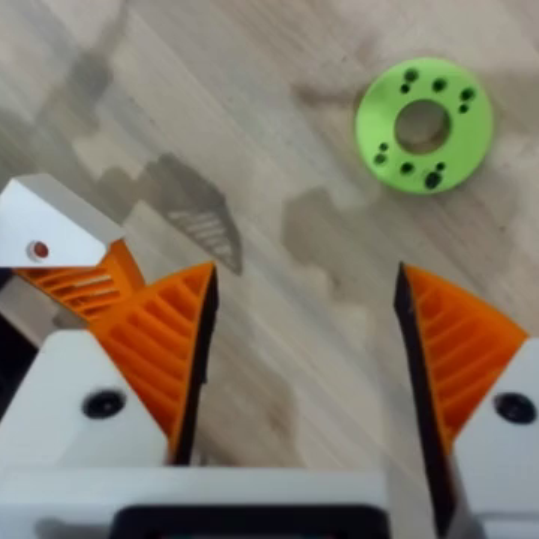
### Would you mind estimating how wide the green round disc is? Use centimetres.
8.9 cm

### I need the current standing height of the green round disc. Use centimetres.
2.1 cm

